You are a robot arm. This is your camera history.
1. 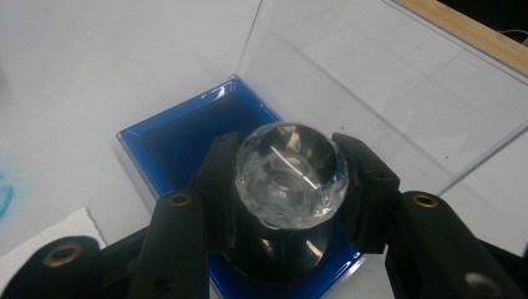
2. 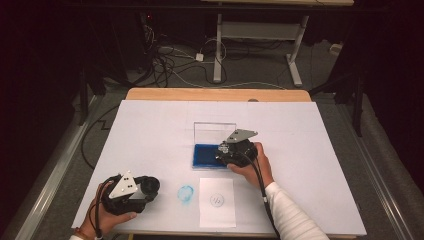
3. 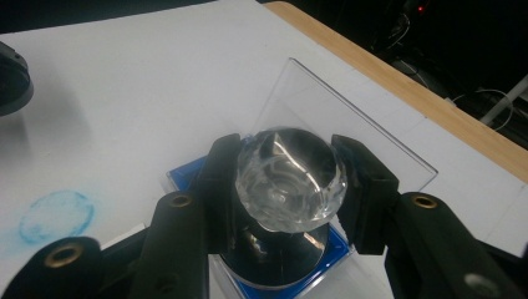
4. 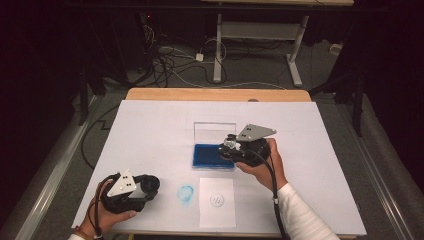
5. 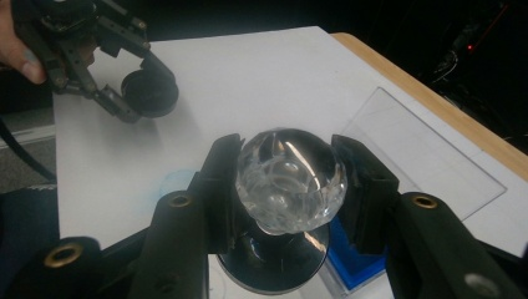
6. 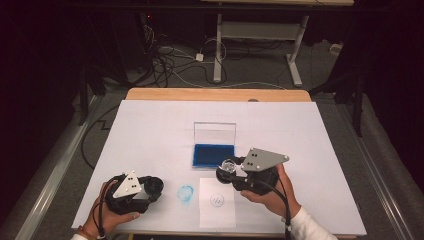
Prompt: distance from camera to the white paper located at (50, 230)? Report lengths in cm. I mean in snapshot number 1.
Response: 13.7 cm

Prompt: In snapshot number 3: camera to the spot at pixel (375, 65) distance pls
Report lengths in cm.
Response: 45.0 cm

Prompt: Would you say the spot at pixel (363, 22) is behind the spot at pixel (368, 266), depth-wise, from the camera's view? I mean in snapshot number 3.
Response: Yes

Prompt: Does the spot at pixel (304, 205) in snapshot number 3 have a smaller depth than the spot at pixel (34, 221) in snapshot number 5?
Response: Yes

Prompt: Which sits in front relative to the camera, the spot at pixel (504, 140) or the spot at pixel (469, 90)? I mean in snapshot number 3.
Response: The spot at pixel (504, 140)

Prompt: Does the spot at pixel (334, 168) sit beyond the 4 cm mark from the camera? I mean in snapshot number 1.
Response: Yes

